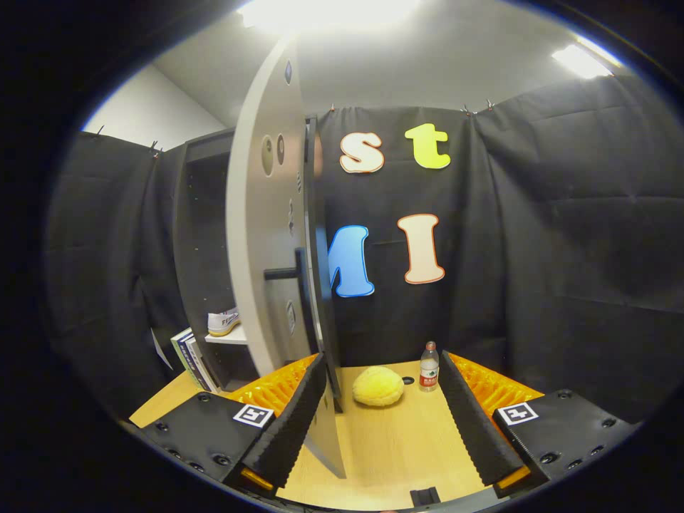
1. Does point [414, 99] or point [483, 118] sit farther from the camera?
The farther one is point [414, 99].
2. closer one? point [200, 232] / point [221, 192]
I'd say point [200, 232].
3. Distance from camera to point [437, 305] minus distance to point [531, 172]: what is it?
10.9 inches more distance.
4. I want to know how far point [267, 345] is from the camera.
Approximately 6.2 inches.
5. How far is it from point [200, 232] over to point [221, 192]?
Roughly 8.6 inches.
